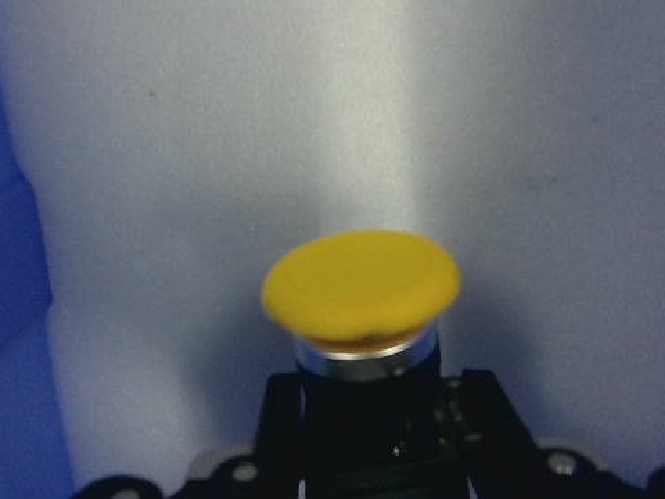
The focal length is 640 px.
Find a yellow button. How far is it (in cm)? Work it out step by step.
Pixel: (369, 287)
Edges: (263, 288), (457, 288)
Apparent size = 457 − 263 = 194 px
Actual size ≈ 4.1 cm
Depth = focal length × actual size / apparent size = 640 × 4.1 / 194 = 13.5 cm
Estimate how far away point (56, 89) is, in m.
0.148
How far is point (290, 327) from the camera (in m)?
0.130
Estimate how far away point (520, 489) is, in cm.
10.8
